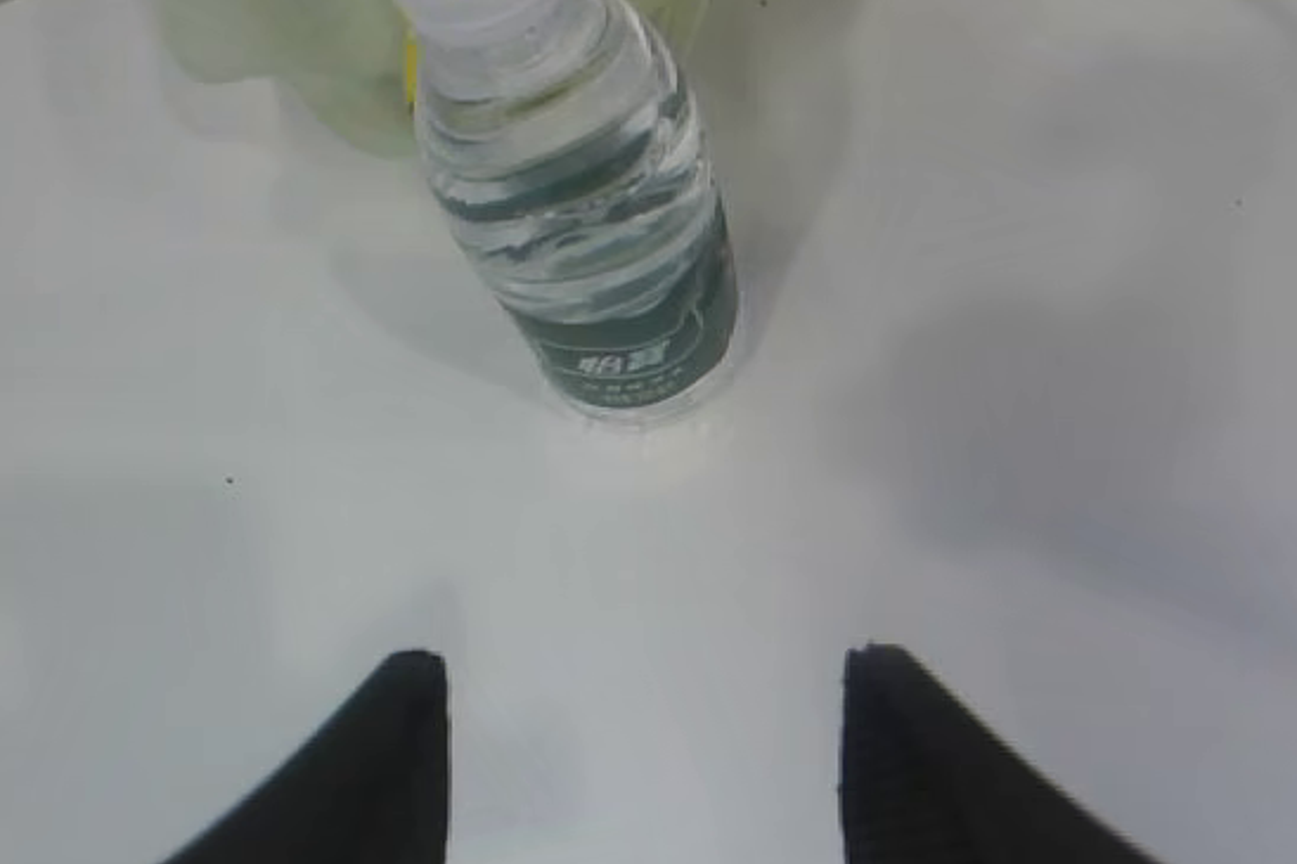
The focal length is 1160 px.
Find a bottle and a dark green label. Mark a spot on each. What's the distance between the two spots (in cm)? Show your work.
Bottle: pixel (559, 131), depth: about 21.7 cm
Dark green label: pixel (637, 360), depth: about 28.5 cm
Gap across the image: about 4.2 cm
Depth gap = 28.5 - 21.7 = 6.8 cm
Straight-line distance = sqrt(gap across the image^2 + depth gap^2) = sqrt(4.2^2 + 6.8^2) = 8.0 cm
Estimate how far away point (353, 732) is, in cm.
9.8
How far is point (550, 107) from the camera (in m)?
0.213
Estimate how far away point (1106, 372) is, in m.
0.318
